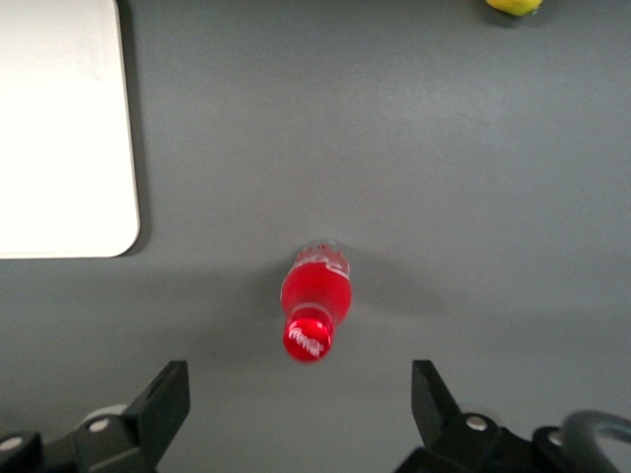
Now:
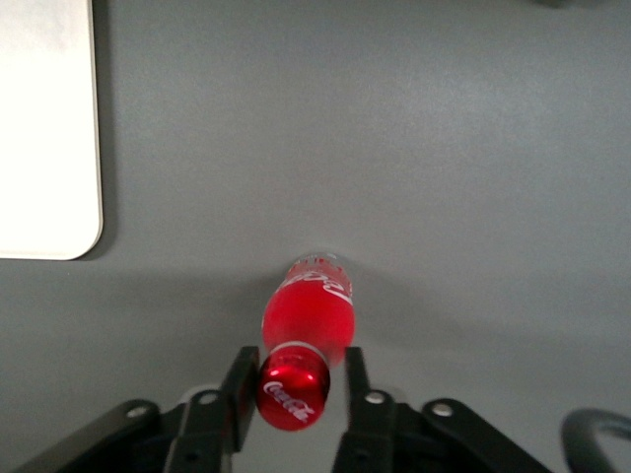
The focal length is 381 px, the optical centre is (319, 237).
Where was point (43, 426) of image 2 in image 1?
[98, 396]
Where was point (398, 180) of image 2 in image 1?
[384, 177]
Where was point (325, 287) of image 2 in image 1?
[328, 266]
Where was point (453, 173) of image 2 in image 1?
[429, 169]
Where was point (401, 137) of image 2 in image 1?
[385, 141]
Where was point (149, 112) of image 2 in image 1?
[173, 130]
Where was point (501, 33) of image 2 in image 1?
[464, 50]
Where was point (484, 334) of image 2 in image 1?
[461, 302]
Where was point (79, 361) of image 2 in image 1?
[124, 340]
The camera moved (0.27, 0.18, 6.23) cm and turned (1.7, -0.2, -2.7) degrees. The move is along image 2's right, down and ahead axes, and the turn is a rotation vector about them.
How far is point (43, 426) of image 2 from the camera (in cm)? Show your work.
In image 1: (98, 396)
Lens distortion: small
With the camera's turn undone = (98, 396) rotated by (-1.7, 0.2, 2.7) degrees = (89, 398)
Disparity in x = 89 - 43 = 46 px
Pixels from centre = 89 - 319 = -230 px
Depth = (focal length × move right - pixels from centre × move ahead) / disparity = (381 × 0.27 - (-230) × 6.23) / 46 = (102.87 - (-1432.9)) / 46 = 1535.77 / 46 = 33.4 cm
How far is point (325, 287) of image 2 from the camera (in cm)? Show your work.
In image 1: (328, 266)
Lens distortion: small
With the camera's turn undone = (328, 266) rotated by (-1.7, 0.2, 2.7) degrees = (328, 278)
Disparity in y = 278 - 287 = -9 px, too small to triangulate
Depth by eye ≈ 19.5 cm
